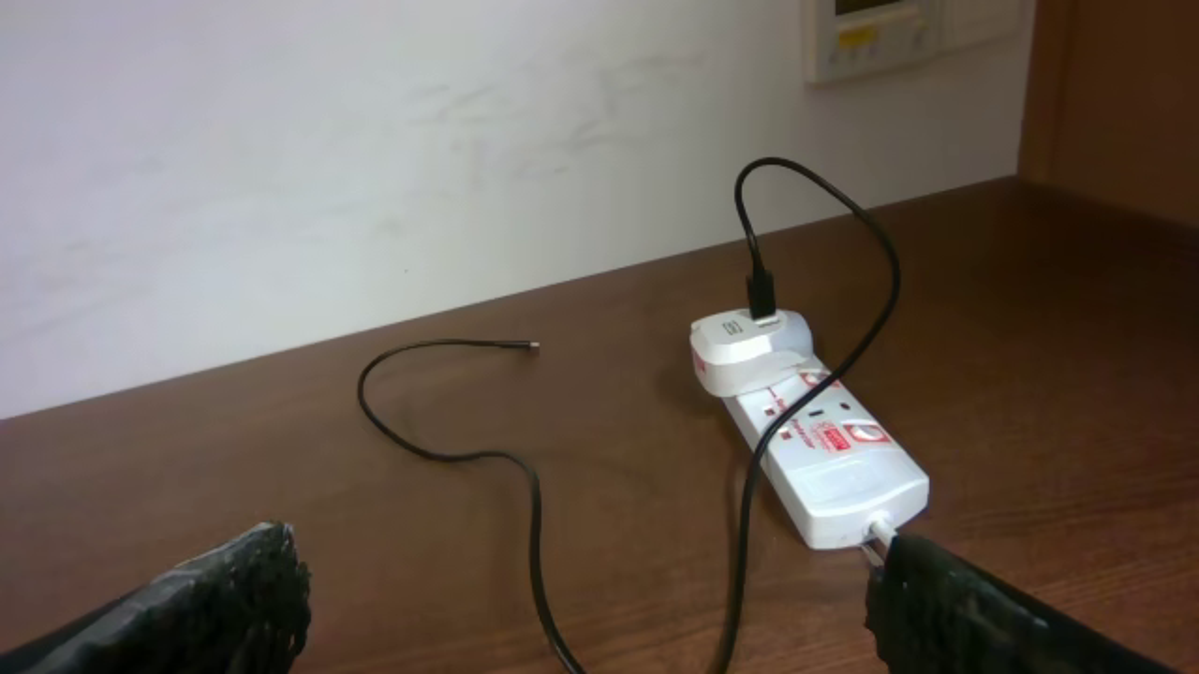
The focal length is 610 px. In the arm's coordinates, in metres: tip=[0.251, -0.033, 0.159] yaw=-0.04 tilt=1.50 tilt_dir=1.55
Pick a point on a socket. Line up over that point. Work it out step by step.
Socket: pixel (823, 450)
Where the gripper would land: below the image
Gap right in the image ≈ 0.089 m
Gap up in the image ≈ 0.181 m
Image right, in the arm's axes = (cos(yaw), sin(yaw)) = (cos(-0.04), sin(-0.04)) = (0.999, -0.040)
Image up, in the arm's axes = (-sin(yaw), cos(yaw)) = (0.040, 0.999)
Move = gap right × image right + gap up × image up = 0.089 × (0.999, -0.040) + 0.181 × (0.040, 0.999) = (0.096, 0.177) m
Goal = tip + move = (0.251, -0.033) + (0.096, 0.177) = (0.347, 0.144) m
Length of the move = √(0.096² + 0.177²) = 0.201 m
Lined up already (within 0.02 m)? 0.201 ≥ 0.02, so no
